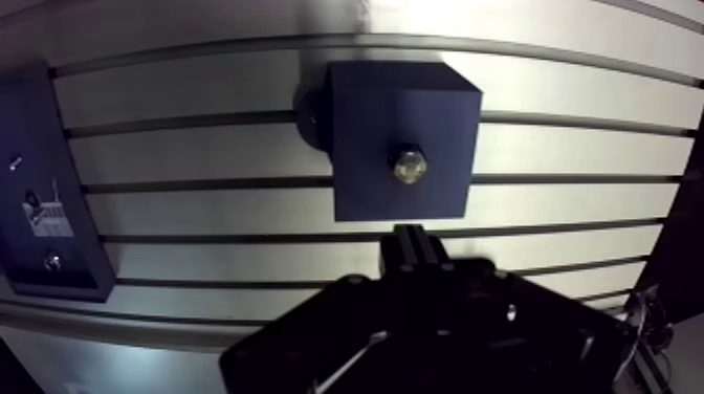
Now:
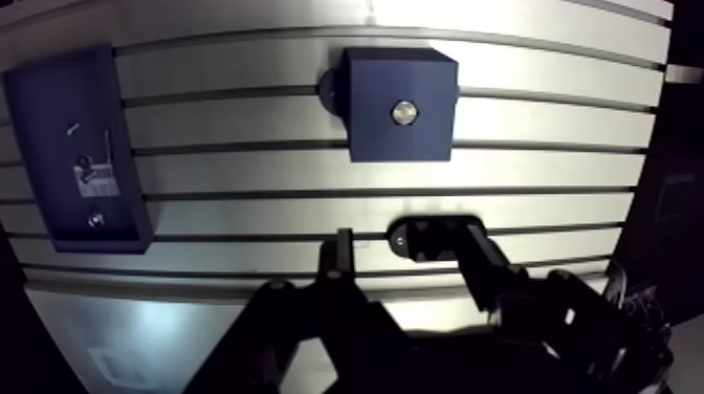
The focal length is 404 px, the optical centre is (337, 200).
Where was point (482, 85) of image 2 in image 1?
[502, 108]
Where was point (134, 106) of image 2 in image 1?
[80, 136]
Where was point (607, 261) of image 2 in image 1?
[626, 296]
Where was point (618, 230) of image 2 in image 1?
[642, 263]
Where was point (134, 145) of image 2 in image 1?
[84, 181]
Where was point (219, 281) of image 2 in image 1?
[193, 326]
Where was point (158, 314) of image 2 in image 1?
[132, 358]
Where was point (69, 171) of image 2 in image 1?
[19, 208]
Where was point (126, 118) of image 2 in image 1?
[72, 151]
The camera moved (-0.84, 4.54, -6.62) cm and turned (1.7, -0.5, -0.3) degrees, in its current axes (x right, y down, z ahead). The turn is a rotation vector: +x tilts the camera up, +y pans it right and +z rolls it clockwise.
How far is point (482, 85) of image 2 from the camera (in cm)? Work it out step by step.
In image 1: (502, 108)
Lens distortion: too large to triangulate
Depth by eye ≈ 32.8 cm
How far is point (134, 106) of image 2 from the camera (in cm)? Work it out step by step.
In image 1: (80, 136)
Lens distortion: too large to triangulate
Depth by eye ≈ 33.3 cm
